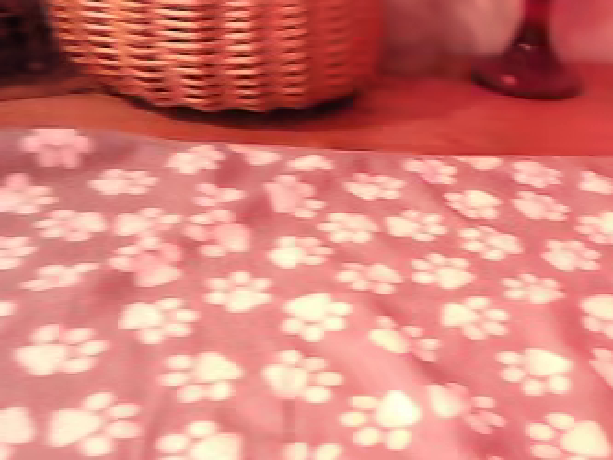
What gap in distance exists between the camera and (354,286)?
37.5 centimetres

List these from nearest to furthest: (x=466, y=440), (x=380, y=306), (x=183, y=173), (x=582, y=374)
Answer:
(x=466, y=440) → (x=582, y=374) → (x=380, y=306) → (x=183, y=173)

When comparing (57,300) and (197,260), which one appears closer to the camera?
(57,300)

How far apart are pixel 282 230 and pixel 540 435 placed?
0.170m

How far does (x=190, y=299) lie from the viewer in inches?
14.46

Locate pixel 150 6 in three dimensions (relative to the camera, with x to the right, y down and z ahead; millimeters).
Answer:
(-94, -136, 548)

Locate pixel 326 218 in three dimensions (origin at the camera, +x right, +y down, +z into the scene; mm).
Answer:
(10, -6, 425)

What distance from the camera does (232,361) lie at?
33.4 cm

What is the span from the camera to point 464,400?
0.313m

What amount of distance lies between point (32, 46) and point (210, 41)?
25.3 cm

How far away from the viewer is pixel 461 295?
372mm

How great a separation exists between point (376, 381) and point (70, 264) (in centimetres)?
15.2

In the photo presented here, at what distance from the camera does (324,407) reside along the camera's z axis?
0.312 meters

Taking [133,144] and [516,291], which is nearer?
[516,291]

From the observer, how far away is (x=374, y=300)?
1.201 ft

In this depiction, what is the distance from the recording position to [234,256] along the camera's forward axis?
39.4 cm

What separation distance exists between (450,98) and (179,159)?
9.42 inches

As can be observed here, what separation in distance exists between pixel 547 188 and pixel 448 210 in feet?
0.218

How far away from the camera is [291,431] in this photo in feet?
0.988

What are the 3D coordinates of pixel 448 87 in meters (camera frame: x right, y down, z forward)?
(0.109, -0.109, 0.641)

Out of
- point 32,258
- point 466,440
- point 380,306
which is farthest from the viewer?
point 32,258

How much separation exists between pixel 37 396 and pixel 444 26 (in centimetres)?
51.4

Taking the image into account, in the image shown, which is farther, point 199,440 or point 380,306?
point 380,306
